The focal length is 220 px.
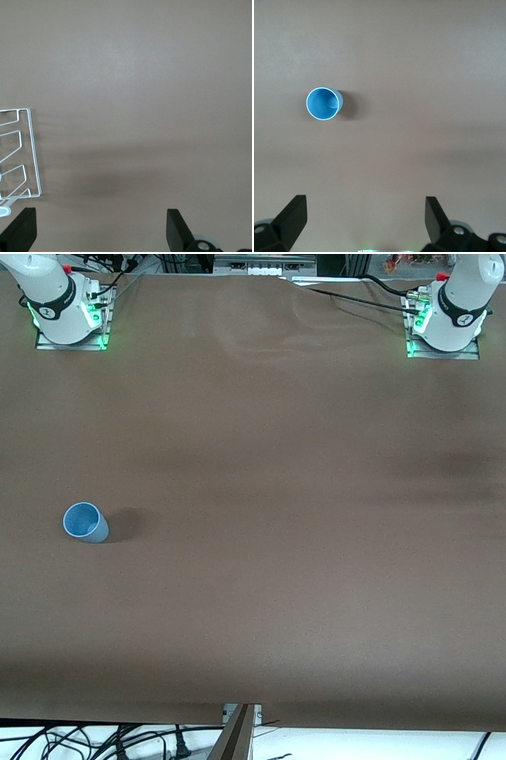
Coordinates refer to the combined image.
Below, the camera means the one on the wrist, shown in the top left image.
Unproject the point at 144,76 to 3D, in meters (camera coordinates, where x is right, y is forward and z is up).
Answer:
(0.043, 0.536, 0.121)

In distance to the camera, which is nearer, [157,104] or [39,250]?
[157,104]

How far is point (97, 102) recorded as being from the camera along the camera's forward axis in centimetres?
54.0

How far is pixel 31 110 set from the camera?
53.7 centimetres

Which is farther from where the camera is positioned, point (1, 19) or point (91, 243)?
point (91, 243)

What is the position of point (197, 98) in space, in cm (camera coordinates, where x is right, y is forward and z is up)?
(17.5, 54.7, 6.8)

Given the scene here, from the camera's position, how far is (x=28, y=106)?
53.5 centimetres

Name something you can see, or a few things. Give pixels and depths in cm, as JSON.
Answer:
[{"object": "rack", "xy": [7, 161], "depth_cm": 55.0}]

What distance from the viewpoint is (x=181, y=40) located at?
1.732 ft

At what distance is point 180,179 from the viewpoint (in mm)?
572

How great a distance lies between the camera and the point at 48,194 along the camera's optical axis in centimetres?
56.6

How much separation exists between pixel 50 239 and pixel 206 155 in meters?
0.470

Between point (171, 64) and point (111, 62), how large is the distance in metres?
0.145

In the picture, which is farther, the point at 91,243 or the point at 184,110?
the point at 91,243

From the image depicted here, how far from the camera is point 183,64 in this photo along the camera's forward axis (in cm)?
53.5

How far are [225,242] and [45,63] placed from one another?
0.660m

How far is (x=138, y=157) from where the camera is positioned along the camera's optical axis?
0.561m

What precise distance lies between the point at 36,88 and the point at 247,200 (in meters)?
0.612
